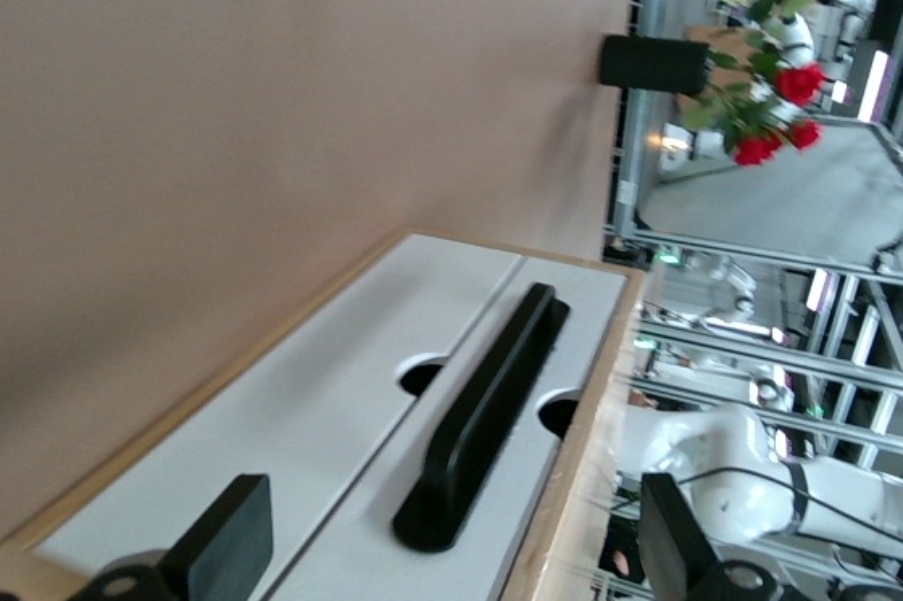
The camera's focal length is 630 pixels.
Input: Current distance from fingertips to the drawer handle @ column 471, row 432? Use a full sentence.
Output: Measured at the fingertips, my distance to the drawer handle @ column 471, row 432 is 11.9 centimeters.
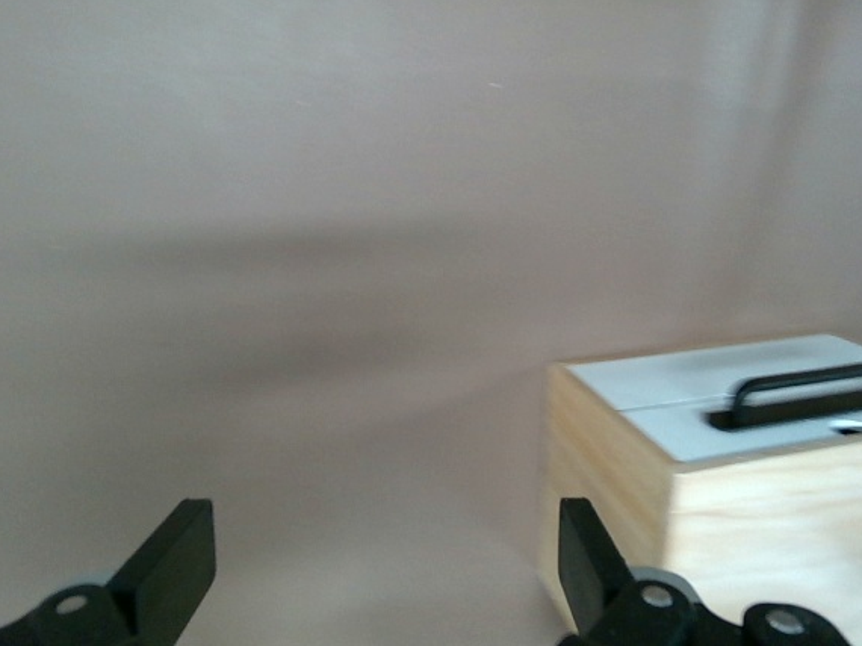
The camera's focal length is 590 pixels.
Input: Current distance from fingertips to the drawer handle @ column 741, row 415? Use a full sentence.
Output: Measured at the fingertips, my distance to the drawer handle @ column 741, row 415 is 37.8 centimeters.
